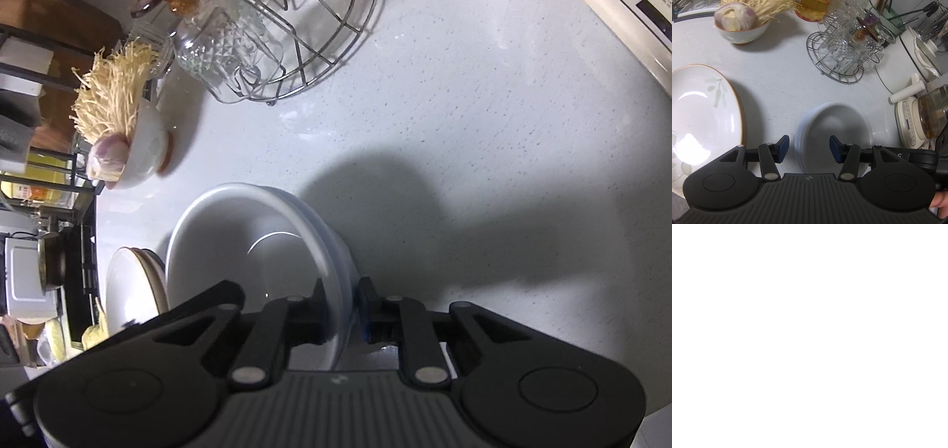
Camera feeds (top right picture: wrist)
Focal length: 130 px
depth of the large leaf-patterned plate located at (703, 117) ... 15.1cm
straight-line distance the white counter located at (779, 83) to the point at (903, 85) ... 33.5cm
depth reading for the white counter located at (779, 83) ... 22.8cm
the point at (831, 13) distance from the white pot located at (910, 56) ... 22.5cm
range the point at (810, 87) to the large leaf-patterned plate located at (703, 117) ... 20.3cm
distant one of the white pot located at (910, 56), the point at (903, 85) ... the point at (903, 85)
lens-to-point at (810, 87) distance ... 25.0cm
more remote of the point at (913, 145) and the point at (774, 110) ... the point at (913, 145)
